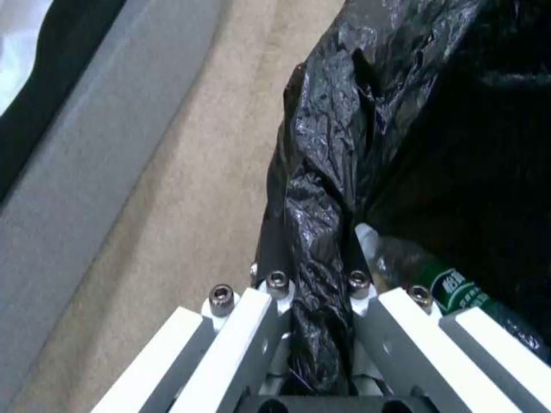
By my estimate, the surface at x=44, y=330 is 0.411 meters from the camera.
The estimated depth of the surface at x=212, y=39 from the camera is 0.654 meters.
From where the picture was taken, the surface at x=51, y=258 is about 0.383 meters away.
Between the surface at x=55, y=232 and the surface at x=303, y=139, the one more in the foreground is the surface at x=303, y=139.
Measured from the camera, the surface at x=16, y=248 is 0.329 meters away.
Measured point to point, the surface at x=212, y=39 and the surface at x=44, y=330 are 0.532 meters apart.
Along the camera's viewing axis, the surface at x=268, y=38 is 0.656 meters out.
